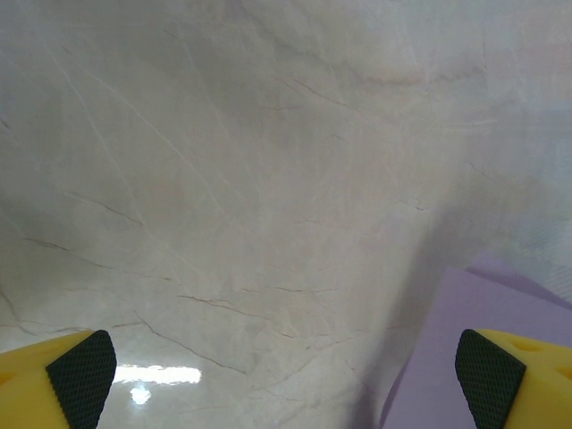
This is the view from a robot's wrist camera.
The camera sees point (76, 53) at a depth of 98 millimetres.
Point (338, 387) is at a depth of 208 millimetres.
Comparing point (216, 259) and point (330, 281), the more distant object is point (330, 281).
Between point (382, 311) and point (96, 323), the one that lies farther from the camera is point (382, 311).
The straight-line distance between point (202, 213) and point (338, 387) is 144 millimetres.
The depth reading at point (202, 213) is 132 millimetres.
